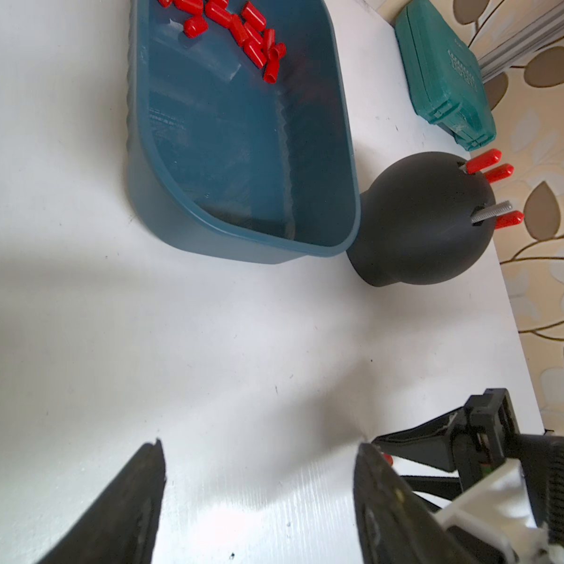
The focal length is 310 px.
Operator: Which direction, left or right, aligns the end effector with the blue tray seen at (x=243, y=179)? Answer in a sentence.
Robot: From the hand's current position, the blue tray seen at (x=243, y=179) is to the left.
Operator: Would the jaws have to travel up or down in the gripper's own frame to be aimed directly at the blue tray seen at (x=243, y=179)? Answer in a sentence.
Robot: For pointing at the blue tray seen at (x=243, y=179), the required vertical shift in the end effector's frame is up.
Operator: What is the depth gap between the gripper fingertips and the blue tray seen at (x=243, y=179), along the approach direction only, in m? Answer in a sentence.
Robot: For the fingertips to be even with the blue tray seen at (x=243, y=179), the arm must advance 0.204 m.
